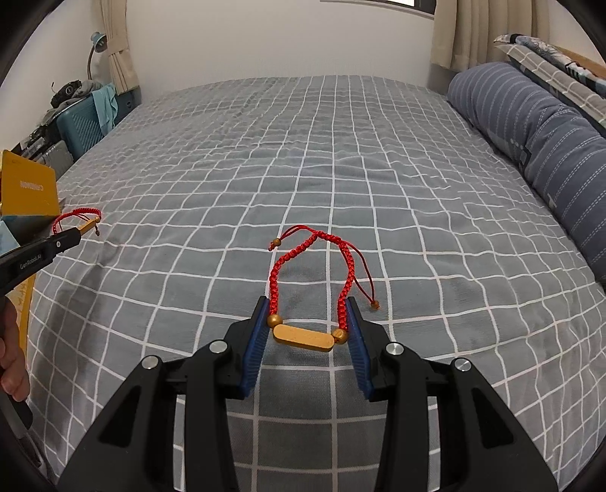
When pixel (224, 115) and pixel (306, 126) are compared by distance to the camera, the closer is pixel (306, 126).
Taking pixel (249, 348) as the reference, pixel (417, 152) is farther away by three hundred thirty-two millimetres.
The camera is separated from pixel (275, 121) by five hundred nineteen millimetres.
